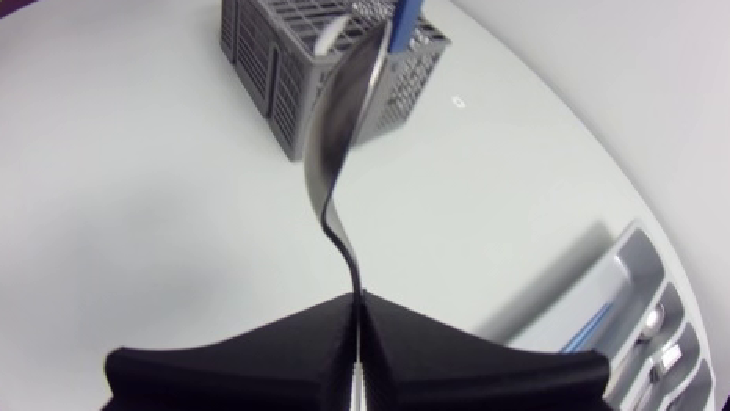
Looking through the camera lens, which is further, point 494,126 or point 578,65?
point 578,65

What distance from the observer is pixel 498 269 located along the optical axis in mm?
325

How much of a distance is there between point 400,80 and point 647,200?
0.537m

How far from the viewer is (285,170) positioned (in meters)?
0.318

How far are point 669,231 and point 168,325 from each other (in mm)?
752

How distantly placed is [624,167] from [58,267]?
798 mm

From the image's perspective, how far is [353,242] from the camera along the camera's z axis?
11.75 inches

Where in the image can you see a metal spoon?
[336,129]

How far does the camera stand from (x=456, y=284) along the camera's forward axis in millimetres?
304

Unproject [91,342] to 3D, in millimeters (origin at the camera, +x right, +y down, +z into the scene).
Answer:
(-201, 101, 190)

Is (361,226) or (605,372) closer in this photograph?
(605,372)

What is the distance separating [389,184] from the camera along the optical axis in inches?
13.47

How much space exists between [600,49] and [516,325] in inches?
19.62

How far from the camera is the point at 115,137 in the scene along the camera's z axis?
0.929ft

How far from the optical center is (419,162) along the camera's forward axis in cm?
36.9

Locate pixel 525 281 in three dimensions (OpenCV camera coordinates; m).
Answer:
(0.161, 0.076, 0.326)

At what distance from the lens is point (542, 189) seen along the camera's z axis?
0.408m
